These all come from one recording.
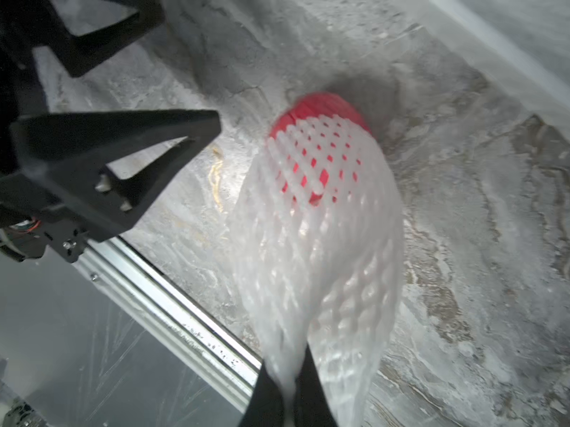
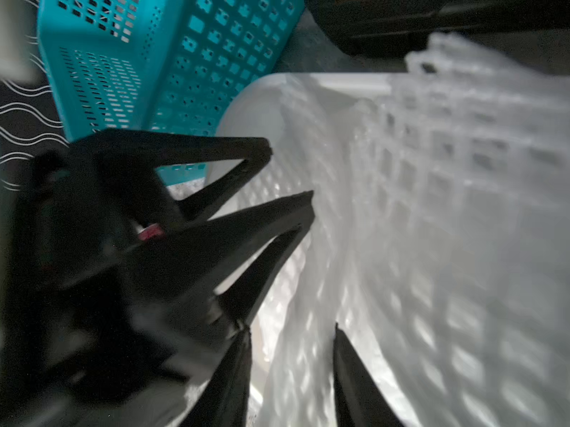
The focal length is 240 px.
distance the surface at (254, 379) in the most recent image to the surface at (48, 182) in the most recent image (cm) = 19
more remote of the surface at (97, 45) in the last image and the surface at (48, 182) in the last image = surface at (97, 45) in the last image
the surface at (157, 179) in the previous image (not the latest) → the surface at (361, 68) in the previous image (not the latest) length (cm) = 16
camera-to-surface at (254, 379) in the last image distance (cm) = 20
